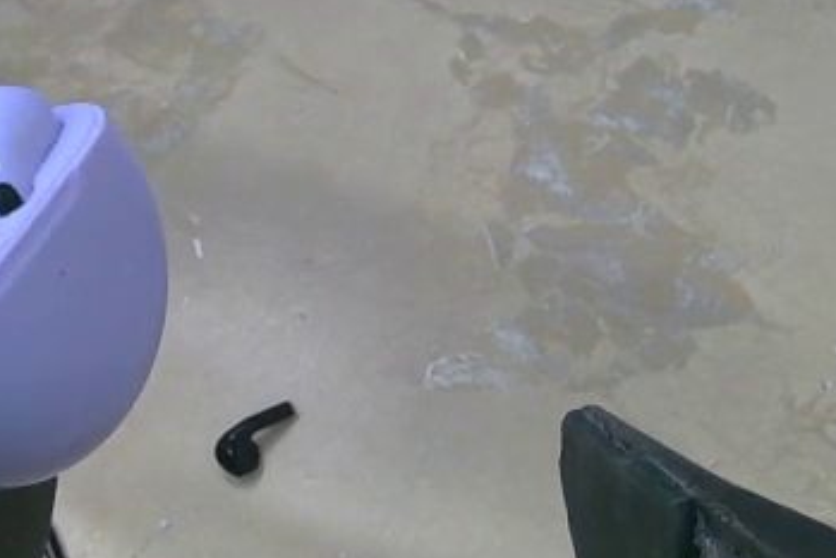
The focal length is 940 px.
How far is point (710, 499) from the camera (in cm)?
10.3
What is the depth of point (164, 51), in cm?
41.9
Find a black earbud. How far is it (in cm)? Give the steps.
Position in the image: (238, 453)
Opposite edges: (225, 468), (289, 403)
Size in the image = √((289 − 225)² + (468 − 403)²) = 91 px
Real size ≈ 3.2 cm
Depth = focal length × real size ÷ size in the image = 940 × 3.2 ÷ 91 = 33.1 cm
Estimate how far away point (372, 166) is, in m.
0.376
